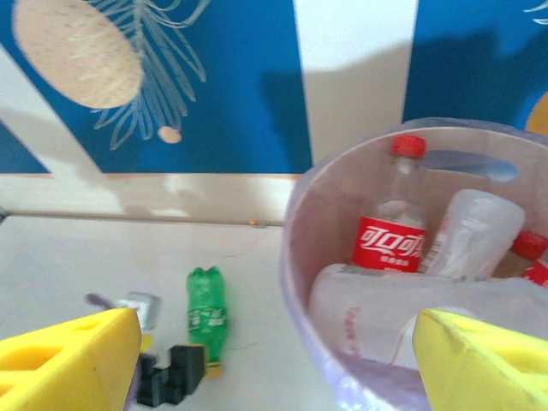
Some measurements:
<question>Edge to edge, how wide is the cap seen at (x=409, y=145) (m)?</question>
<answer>0.019 meters</answer>
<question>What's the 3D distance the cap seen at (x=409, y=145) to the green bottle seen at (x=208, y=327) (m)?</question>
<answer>0.369 meters</answer>
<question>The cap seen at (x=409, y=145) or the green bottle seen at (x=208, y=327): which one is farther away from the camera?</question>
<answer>the green bottle</answer>
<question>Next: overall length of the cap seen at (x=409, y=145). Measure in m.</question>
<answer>0.030 meters</answer>
